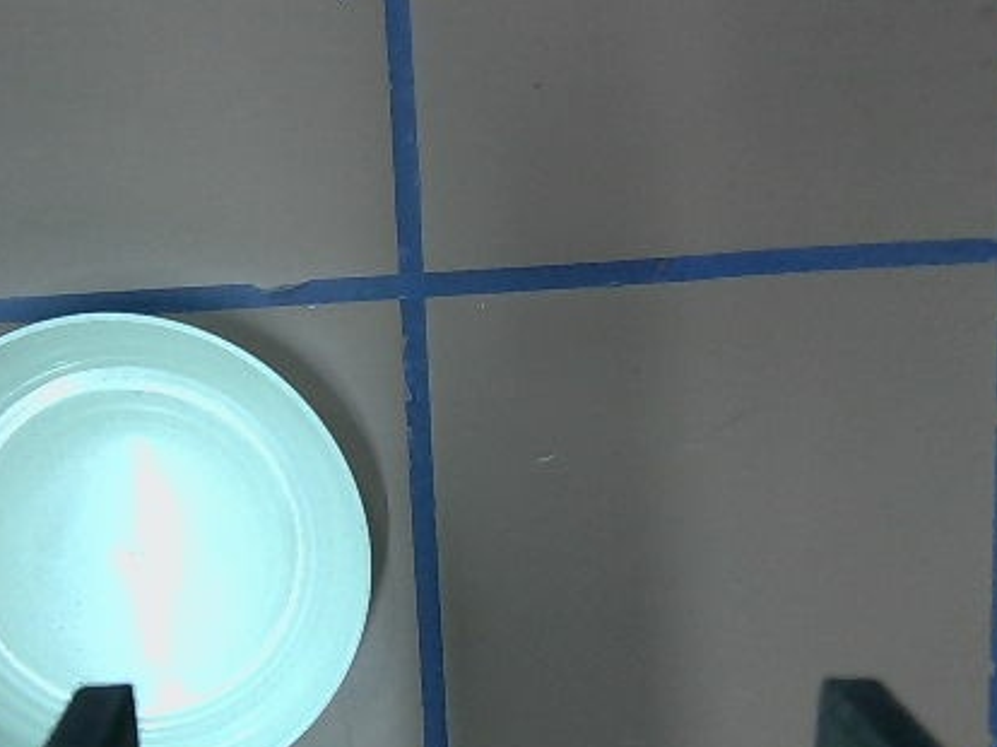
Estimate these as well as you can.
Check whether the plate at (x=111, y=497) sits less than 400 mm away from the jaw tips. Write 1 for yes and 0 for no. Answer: 1
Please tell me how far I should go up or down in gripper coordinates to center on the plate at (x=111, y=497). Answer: 49 mm down
